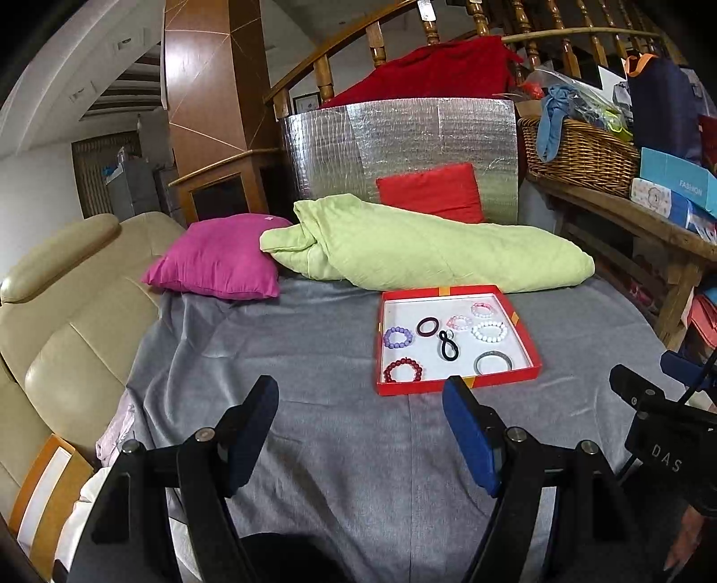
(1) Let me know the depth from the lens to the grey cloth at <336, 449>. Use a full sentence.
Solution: The distance between the lens and the grey cloth at <336, 449> is 34.1 cm.
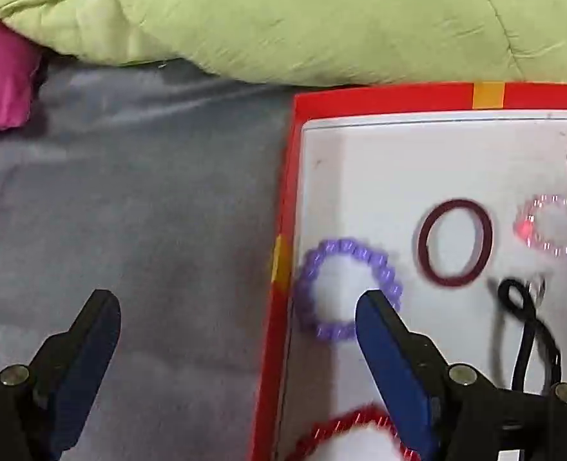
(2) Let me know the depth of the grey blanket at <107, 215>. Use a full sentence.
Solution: The distance between the lens and the grey blanket at <107, 215> is 27.2 cm.
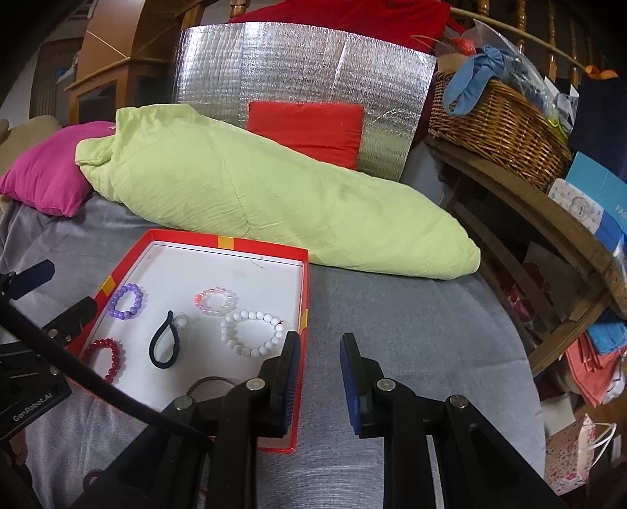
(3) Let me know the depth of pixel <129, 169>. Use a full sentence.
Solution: The distance between the lens and pixel <129, 169> is 28.6 cm.
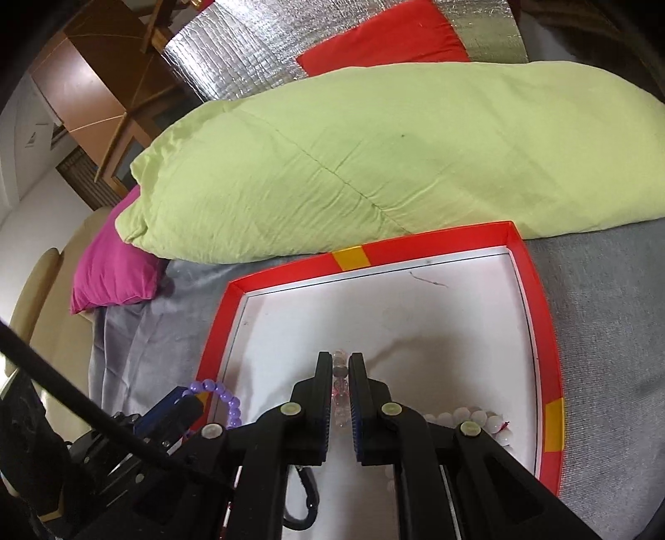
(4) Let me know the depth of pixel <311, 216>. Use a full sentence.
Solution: The distance between the lens and pixel <311, 216> is 20.4 cm.
